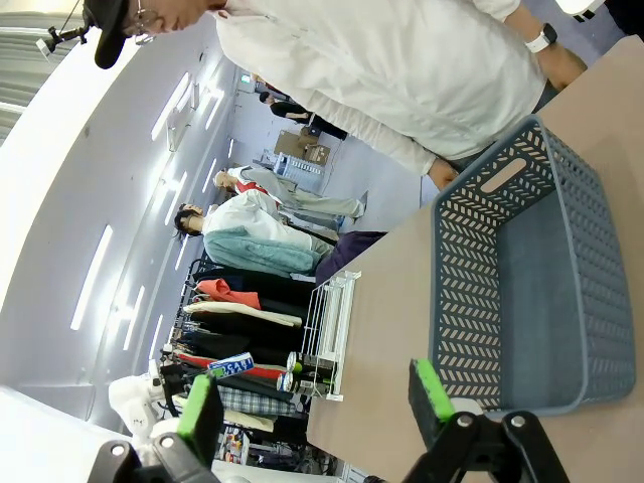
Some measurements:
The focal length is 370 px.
**Checking: how far is the spot at (516, 71) from my camera right now, in millimetres? Return JSON.**
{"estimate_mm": 547}

**Let me know whether the spot at (371, 102) is farther from the camera than 2000 mm. Return JSON.**
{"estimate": false}

**Please tell me the depth of the spot at (594, 420) as seen from the camera. I need it in millimetres. Return JSON.**
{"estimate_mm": 309}

**Which is closer to where the photo was taken from, the spot at (630, 182) or the spot at (497, 93)? Return JSON.**
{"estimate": "spot at (630, 182)"}

**From where this photo was taken, how far away is the spot at (454, 51), in millimetres? Return JSON.**
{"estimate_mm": 534}

**Depth reading at the spot at (476, 65), in millimetres? Return JSON.**
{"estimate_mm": 546}

